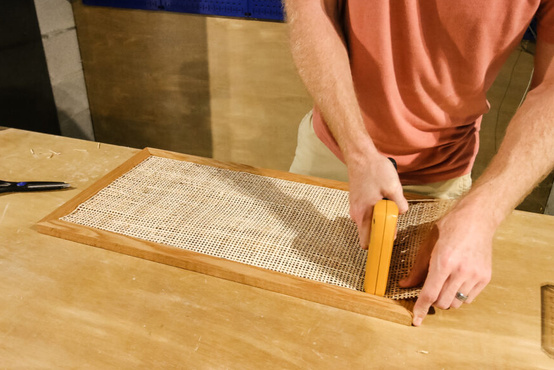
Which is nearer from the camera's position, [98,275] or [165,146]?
[98,275]

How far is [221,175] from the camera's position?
3.62ft

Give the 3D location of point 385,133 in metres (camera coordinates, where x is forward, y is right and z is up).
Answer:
(1.13, 0.28, 0.13)

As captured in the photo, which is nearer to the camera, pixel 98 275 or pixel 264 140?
pixel 98 275

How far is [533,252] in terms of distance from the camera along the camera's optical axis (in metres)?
0.88

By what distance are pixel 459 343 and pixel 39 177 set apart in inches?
39.3

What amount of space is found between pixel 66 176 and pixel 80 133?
1.92m

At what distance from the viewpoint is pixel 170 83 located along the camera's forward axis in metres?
2.63

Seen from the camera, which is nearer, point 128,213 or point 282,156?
point 128,213

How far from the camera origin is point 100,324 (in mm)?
693

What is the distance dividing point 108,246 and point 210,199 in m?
0.24

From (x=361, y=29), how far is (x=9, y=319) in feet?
3.01

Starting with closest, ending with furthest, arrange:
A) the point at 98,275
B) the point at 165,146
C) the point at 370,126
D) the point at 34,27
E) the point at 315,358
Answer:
the point at 315,358 < the point at 98,275 < the point at 370,126 < the point at 34,27 < the point at 165,146

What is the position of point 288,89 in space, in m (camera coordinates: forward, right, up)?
(2.43, 0.06, 0.52)

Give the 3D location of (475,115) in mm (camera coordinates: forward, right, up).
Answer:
(1135, 508, 178)

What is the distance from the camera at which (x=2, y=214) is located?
958mm

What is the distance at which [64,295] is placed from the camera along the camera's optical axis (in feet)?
2.45

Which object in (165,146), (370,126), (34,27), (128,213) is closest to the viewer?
(128,213)

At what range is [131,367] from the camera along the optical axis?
2.05 feet

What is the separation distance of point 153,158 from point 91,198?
0.73 feet

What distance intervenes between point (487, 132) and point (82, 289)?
2031 millimetres

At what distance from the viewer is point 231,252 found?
83 centimetres

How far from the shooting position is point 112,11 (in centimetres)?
255
